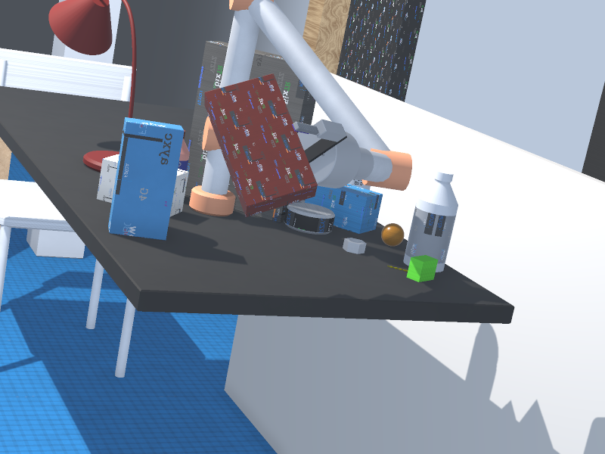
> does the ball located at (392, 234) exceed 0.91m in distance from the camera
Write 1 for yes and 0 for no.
1
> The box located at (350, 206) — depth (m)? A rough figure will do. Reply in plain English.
Its depth is about 2.0m.
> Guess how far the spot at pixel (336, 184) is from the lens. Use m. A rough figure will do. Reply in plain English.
Somewhere near 1.6m.
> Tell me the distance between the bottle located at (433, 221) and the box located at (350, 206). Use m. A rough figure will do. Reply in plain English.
About 0.2m apart.
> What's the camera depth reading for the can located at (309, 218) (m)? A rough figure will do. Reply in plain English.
Roughly 1.9m.
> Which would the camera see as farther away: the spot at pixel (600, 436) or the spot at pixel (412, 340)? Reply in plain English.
The spot at pixel (412, 340) is farther.
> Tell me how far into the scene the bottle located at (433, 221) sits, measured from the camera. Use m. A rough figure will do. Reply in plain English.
Estimated at 1.8m.
